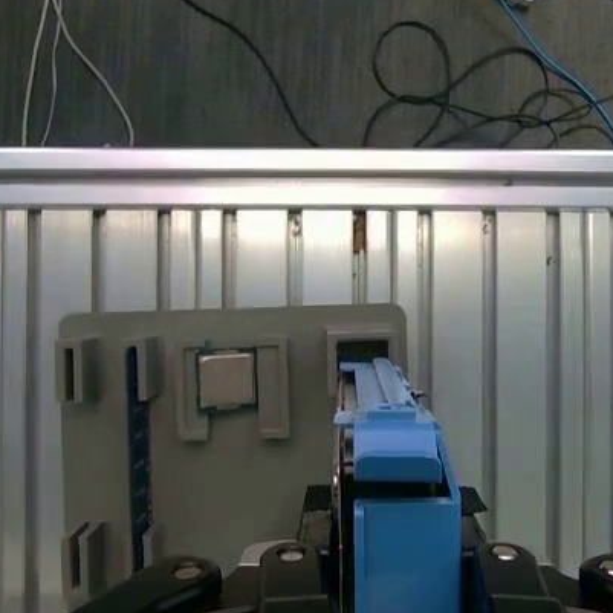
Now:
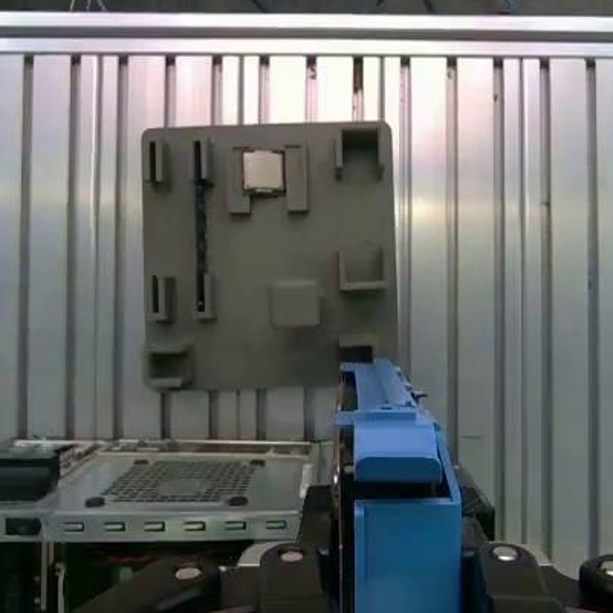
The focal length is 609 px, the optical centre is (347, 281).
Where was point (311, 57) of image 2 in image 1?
[293, 209]
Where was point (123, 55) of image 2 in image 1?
[33, 209]
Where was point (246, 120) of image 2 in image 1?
[205, 296]
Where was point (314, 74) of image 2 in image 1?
[298, 229]
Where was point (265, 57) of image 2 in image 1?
[230, 210]
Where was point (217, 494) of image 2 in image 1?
out of view
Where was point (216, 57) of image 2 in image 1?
[162, 210]
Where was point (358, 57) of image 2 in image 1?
[359, 209]
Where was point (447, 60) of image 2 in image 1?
[482, 212]
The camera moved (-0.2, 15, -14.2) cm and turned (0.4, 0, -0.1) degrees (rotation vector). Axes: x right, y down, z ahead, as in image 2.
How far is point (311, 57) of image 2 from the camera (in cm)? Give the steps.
Same point in image 1: (293, 209)
Lens distortion: small
Without the rotation = (293, 209) rotated by (-0.4, 0, 0.1) degrees = (293, 213)
Parallax in y = 213 - 57 = 156 px
Pixels from centre = 213 - 281 = -68 px
Depth = (focal length * move down - pixels from centre * move ahead) / parallax = (609 * 15 - (-68) * (-14.2)) / 156 = (9135 - 965.6) / 156 = 8169.4 / 156 = 52.4 cm
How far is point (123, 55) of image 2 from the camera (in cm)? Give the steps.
Same point in image 1: (33, 209)
Lens distortion: small
Without the rotation = (33, 209) rotated by (-0.4, 0, 0.1) degrees = (33, 213)
Parallax in y = 213 - 55 = 158 px
Pixels from centre = 213 - 281 = -68 px
Depth = (focal length * move down - pixels from centre * move ahead) / parallax = (609 * 15 - (-68) * (-14.2)) / 158 = (9135 - 965.6) / 158 = 8169.4 / 158 = 51.7 cm
